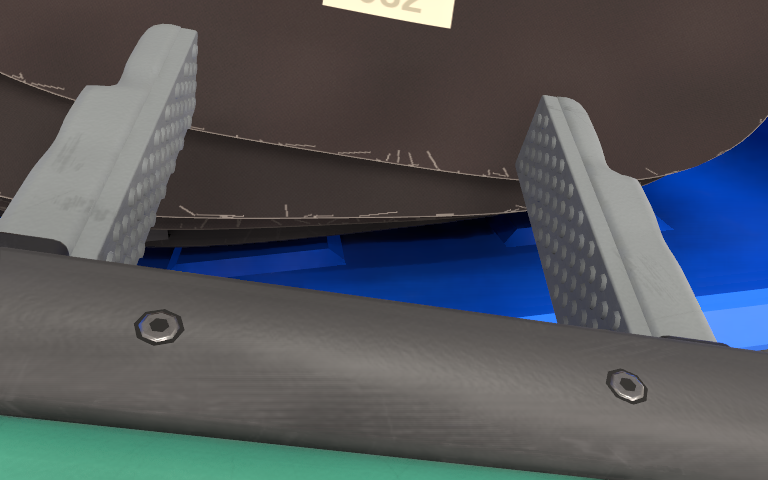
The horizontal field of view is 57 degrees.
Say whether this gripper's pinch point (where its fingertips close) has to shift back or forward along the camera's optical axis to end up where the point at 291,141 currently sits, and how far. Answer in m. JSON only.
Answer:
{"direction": "forward", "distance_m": 0.051}

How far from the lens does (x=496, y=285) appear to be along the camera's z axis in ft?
0.771

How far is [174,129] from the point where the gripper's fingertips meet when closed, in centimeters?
4.6

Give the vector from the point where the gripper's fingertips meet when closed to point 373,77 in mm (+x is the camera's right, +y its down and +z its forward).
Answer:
(1, -17, 51)

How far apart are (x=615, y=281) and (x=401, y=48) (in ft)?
0.397

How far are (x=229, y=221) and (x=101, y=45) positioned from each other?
0.064 meters

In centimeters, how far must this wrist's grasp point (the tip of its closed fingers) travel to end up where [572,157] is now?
4.8

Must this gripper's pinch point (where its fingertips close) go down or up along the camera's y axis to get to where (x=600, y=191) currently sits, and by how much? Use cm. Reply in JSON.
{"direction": "down", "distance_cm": 2.2}

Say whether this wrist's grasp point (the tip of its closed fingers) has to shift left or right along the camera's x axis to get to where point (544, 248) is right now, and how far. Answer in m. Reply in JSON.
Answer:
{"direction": "right", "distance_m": 0.036}

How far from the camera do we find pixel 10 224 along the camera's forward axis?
3.76 inches

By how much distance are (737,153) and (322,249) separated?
0.707ft

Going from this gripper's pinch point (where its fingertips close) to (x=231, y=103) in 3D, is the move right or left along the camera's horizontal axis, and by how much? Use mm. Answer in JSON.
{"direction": "left", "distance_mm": 41}

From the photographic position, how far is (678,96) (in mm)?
225

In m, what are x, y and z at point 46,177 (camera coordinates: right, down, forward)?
(-0.049, -0.009, 0.104)

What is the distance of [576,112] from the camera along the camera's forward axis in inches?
6.11

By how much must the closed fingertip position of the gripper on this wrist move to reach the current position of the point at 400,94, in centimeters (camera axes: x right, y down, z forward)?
(0.9, -1.2, 5.3)

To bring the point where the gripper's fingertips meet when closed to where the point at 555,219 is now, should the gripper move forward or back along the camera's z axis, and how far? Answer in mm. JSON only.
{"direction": "back", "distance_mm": 21}

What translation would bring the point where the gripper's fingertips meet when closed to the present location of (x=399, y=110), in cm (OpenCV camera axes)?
(0.8, -0.8, 5.4)

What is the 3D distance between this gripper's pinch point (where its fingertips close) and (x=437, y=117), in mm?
59

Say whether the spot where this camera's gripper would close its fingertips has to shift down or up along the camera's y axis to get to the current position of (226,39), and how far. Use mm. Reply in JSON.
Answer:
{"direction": "up", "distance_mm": 26}
